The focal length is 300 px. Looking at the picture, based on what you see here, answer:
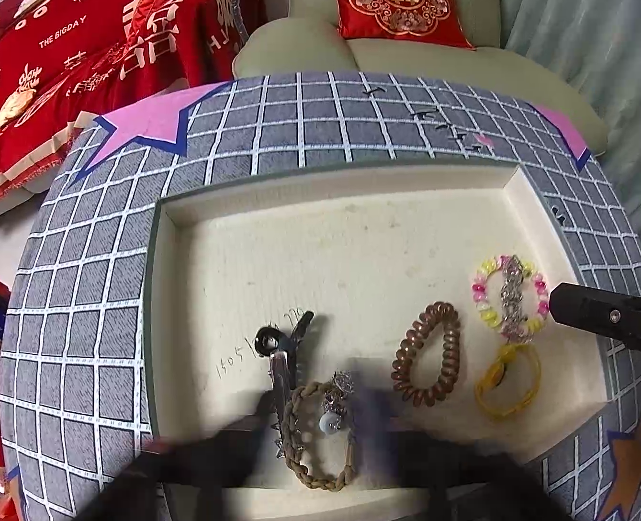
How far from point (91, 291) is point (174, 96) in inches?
10.54

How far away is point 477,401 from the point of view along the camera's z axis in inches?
5.85

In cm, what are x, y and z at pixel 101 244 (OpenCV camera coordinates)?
(-18.6, -1.9, 20.2)

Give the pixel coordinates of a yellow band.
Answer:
[507,386]

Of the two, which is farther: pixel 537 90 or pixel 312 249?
pixel 537 90

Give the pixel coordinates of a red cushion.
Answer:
(397, 2)

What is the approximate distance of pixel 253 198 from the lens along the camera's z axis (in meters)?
0.20

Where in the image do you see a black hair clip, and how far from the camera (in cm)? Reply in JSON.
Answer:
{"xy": [281, 347], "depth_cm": 14.8}

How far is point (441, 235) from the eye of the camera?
204mm

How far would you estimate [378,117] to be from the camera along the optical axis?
0.892ft

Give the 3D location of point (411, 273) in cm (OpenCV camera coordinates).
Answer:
(6.0, 0.8, 18.9)

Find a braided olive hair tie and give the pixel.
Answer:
(316, 437)

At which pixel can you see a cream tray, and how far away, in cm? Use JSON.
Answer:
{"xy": [321, 213], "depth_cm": 21.0}

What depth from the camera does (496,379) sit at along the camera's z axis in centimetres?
14.8

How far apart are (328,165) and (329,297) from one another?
88 millimetres

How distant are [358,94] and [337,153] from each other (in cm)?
11.3

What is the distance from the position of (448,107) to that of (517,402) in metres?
0.31

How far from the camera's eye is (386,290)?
0.18 metres

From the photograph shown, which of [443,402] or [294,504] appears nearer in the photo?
[294,504]

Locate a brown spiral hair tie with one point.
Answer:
[428,355]

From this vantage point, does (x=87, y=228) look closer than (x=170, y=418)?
No

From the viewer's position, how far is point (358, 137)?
0.26m

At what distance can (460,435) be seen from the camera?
14.0cm
